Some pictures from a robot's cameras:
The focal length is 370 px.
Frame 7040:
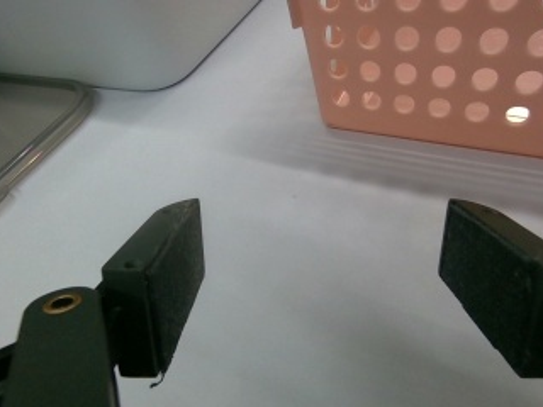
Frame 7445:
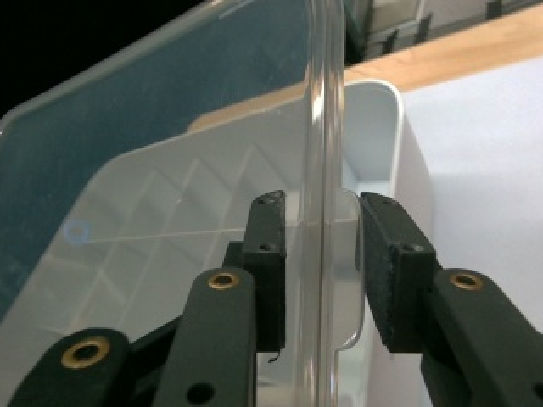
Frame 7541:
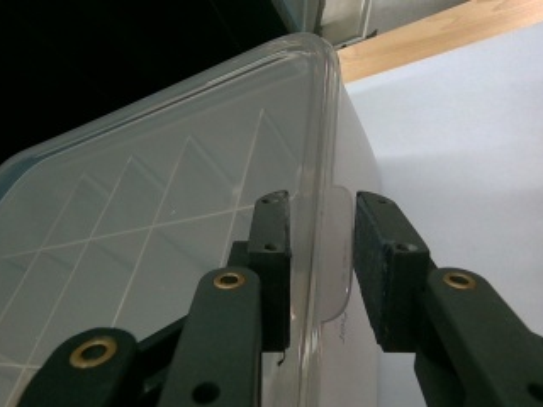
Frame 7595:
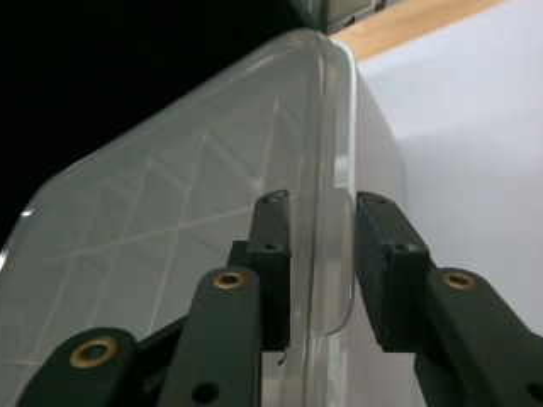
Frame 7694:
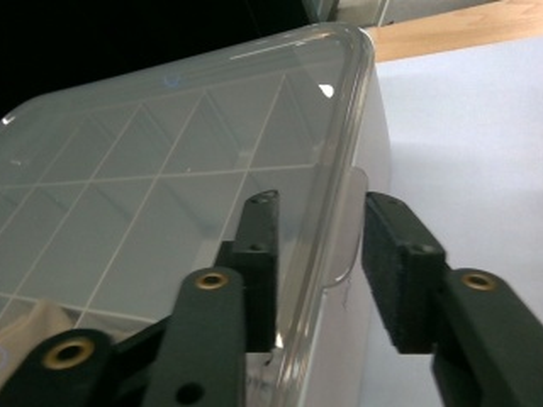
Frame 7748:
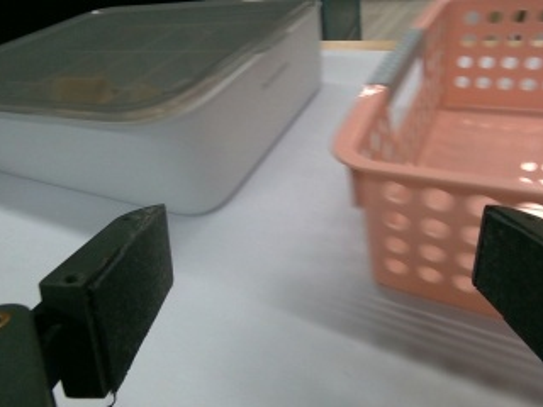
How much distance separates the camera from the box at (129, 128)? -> About 20.8 centimeters.
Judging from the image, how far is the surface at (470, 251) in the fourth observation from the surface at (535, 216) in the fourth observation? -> About 3.1 centimeters.
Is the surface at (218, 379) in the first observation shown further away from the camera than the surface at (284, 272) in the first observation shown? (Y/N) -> N.
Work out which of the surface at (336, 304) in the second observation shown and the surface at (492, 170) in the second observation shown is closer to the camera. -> The surface at (336, 304) in the second observation shown.
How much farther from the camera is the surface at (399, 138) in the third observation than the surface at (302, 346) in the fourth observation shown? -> 14.9 centimeters.
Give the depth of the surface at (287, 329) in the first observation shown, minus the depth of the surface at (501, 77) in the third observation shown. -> -8.5 centimeters.
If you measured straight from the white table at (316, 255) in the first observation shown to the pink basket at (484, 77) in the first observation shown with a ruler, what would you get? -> About 9.4 centimeters.
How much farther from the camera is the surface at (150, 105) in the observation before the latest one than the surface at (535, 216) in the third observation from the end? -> 8.9 centimeters.
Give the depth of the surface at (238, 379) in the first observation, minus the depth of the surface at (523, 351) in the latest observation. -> -2.4 centimeters.
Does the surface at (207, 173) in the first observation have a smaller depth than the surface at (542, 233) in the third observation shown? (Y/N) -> N.
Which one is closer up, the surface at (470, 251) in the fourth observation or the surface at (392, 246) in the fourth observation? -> The surface at (392, 246) in the fourth observation.
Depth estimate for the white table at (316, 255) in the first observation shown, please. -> About 14.8 centimeters.
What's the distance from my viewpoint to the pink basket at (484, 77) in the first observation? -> About 13.5 centimeters.
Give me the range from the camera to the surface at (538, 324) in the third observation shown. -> About 13.8 centimeters.
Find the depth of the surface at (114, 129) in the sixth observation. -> About 21.4 centimeters.
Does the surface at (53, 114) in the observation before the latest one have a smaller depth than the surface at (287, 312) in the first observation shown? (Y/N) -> N.
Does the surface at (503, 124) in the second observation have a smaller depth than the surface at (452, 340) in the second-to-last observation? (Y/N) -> N.
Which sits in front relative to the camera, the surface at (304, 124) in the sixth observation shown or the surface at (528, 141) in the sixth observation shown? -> The surface at (528, 141) in the sixth observation shown.
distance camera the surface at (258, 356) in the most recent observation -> About 17.4 centimeters.
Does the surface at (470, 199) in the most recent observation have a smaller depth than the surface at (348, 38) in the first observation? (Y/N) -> Y.
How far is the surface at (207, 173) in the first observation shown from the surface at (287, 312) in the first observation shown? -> About 9.0 centimeters.
